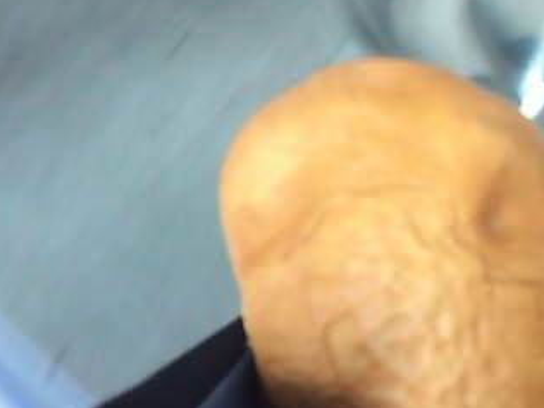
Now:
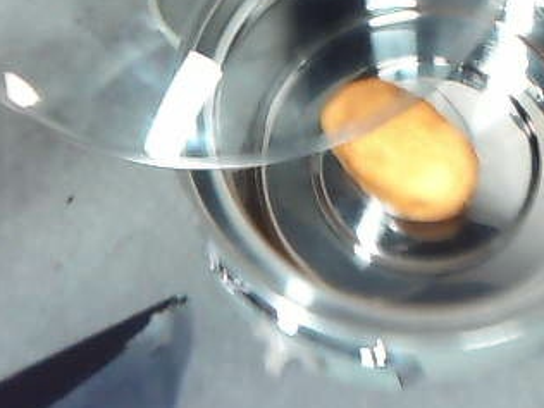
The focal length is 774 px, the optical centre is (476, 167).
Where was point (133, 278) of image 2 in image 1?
hidden
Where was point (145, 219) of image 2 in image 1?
[256, 75]
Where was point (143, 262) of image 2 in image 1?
hidden
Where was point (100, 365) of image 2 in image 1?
on the gripper
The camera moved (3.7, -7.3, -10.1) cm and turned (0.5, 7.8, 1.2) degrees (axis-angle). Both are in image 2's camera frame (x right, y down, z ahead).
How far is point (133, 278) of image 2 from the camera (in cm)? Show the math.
In image 1: hidden, so can't triangulate
Estimated depth ~ 46.5 cm
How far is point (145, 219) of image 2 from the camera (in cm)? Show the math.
In image 1: (256, 75)
Lens distortion: small
With the camera's turn undone = (256, 75) rotated by (-0.5, -7.8, -1.2) degrees = (135, 83)
Disparity in y = 83 - 219 = -136 px
Pixels from centre = 83 - 167 = -84 px
Depth = (focal length * move down - pixels from centre * move ahead) / disparity = (774 * (-7.3) - (-84) * (-10.1)) / (-136) = (-5650.2 - 848.4) / (-136) = -6498.6 / (-136) = 47.8 cm
